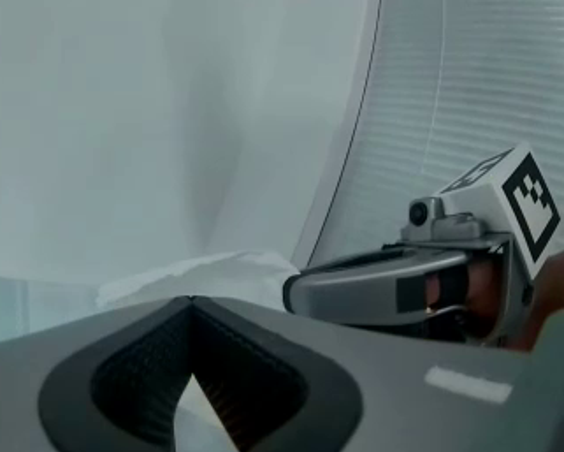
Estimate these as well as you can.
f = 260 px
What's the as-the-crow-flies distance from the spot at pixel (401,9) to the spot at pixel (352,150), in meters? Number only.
0.37

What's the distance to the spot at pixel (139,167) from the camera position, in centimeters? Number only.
53

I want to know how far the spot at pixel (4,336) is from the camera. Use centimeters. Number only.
28

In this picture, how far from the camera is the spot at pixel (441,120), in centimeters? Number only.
48

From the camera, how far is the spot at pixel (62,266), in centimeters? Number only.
47

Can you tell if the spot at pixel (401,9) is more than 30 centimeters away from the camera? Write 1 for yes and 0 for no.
1

